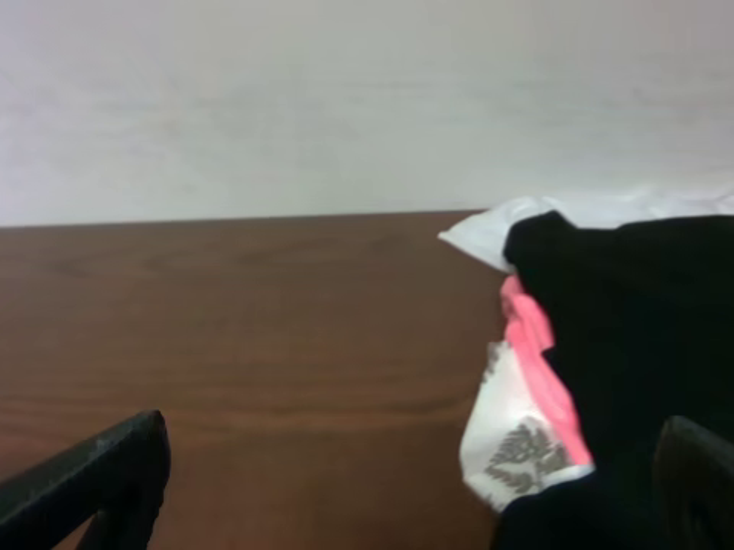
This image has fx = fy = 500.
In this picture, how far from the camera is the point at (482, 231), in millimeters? 549
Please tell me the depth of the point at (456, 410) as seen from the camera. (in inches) 13.2
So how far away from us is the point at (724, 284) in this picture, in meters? 0.360
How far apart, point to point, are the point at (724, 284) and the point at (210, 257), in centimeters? 48.3
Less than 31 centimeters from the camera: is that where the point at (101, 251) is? no
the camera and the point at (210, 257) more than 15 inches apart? yes
